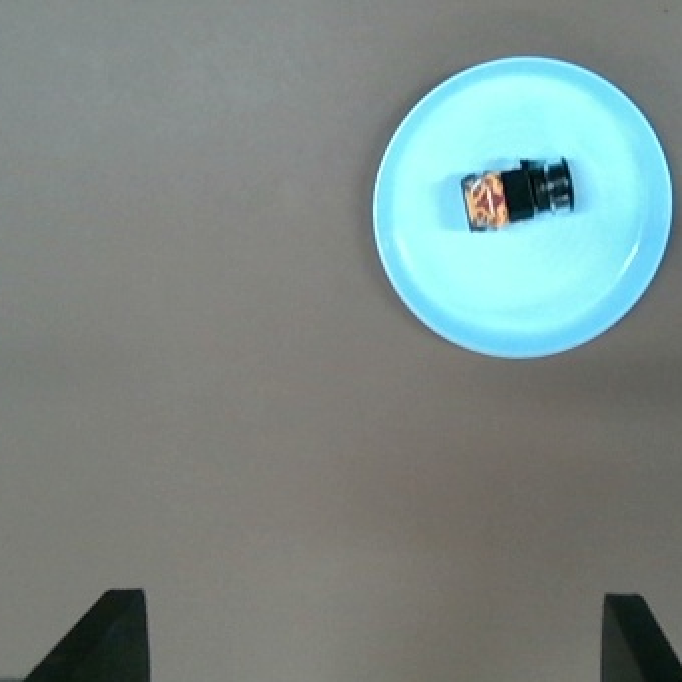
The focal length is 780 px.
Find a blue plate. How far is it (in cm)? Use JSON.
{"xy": [539, 286], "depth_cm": 50.8}
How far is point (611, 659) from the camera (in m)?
0.145
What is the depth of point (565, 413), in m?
0.535
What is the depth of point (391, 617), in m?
0.582
